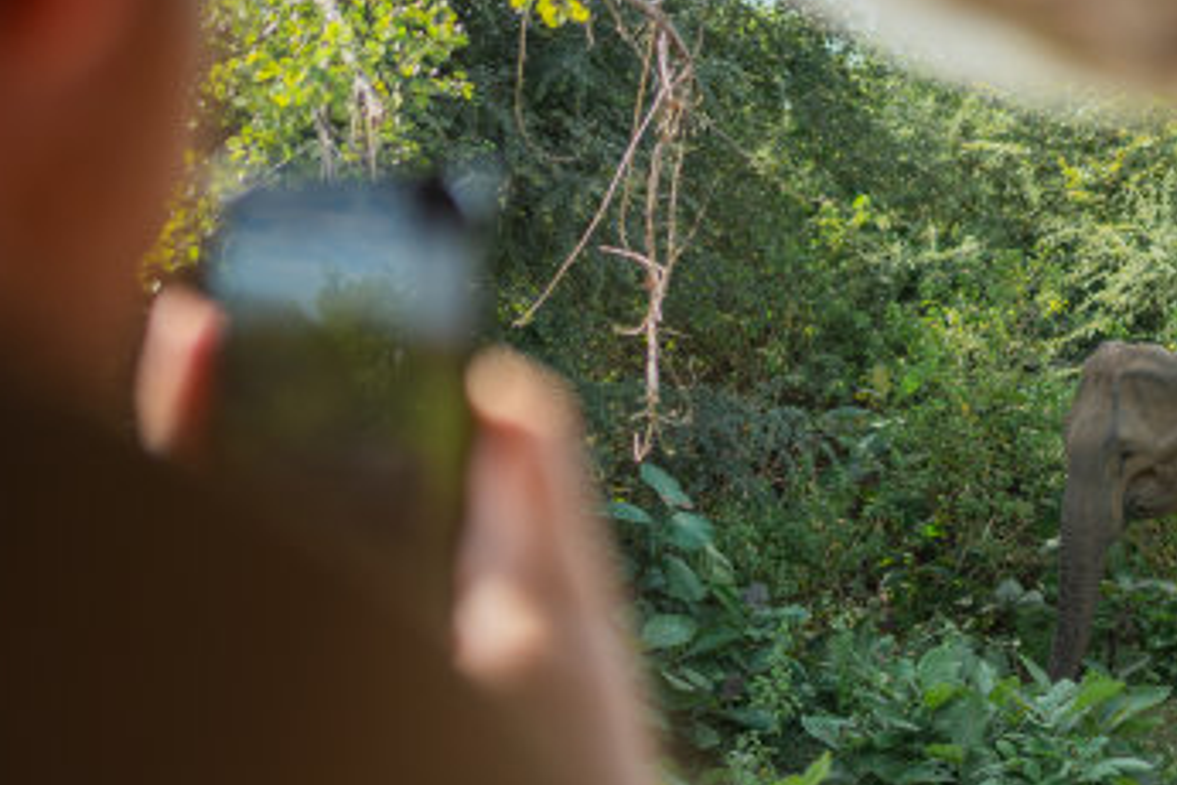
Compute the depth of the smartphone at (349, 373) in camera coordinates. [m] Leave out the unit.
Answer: 0.947
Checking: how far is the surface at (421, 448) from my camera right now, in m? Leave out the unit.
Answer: 0.949
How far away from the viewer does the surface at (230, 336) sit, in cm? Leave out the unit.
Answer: 94.9
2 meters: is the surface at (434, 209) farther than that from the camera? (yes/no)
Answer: no
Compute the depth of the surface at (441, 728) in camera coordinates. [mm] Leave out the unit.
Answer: 929
